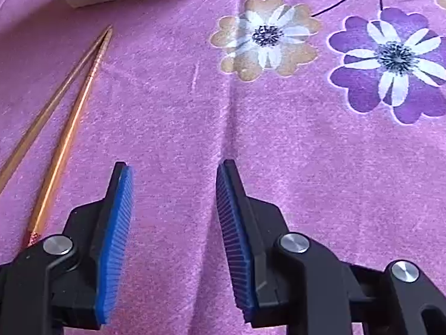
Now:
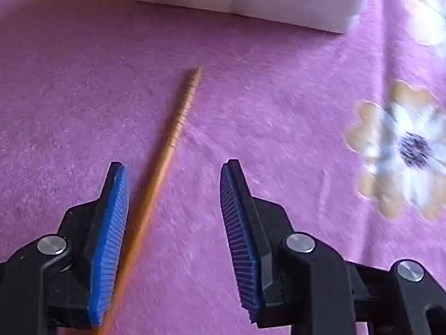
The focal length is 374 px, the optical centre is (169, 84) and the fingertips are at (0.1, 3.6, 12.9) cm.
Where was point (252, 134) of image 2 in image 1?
[145, 58]
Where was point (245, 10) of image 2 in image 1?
out of view
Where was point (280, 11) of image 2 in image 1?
out of view
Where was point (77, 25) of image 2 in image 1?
[40, 33]
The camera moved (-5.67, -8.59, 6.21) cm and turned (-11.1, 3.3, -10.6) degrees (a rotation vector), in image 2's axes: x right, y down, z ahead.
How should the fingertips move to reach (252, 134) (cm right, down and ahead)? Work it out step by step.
Same point in image 1: (145, 58)
Lens distortion: small
Corrected for the turn = (145, 58) rotated by (11.1, -3.3, 10.6) degrees = (134, -23)
Shift in y = -23 - 134 = -157 px
Pixels from centre = -23 - 84 = -107 px
Depth = (focal length * move down - pixels from centre * move ahead) / shift = (374 * (-8.59) - (-107) * 6.21) / (-157) = (-3212.66 - (-664.47)) / (-157) = -2548.19 / (-157) = 16.2 cm
Right of the camera = (x - centre x) * depth / focal length = (252 - 169) * 16.2 / 374 = 3.6 cm
Down from the camera = (y - centre y) * depth / focal length = (134 - 84) * 16.2 / 374 = 2.2 cm
Offset = (right, down, depth) - fingertips = (3.6, 2.2, 16.2) - (0.1, 3.6, 12.9) = (3.5, -1.4, 3.3) cm
Between the fingers? no
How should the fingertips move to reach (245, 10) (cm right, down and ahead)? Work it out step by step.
Same point in image 1: out of view, so can't triangulate
Estimated depth ≈ 18.6 cm
Right of the camera ≈ 3.9 cm
Down from the camera ≈ -3.8 cm
Offset = (right, down, depth) - fingertips = (3.9, -3.8, 18.6) - (0.1, 3.6, 12.9) = (3.8, -7.4, 5.7) cm
Between the fingers? no
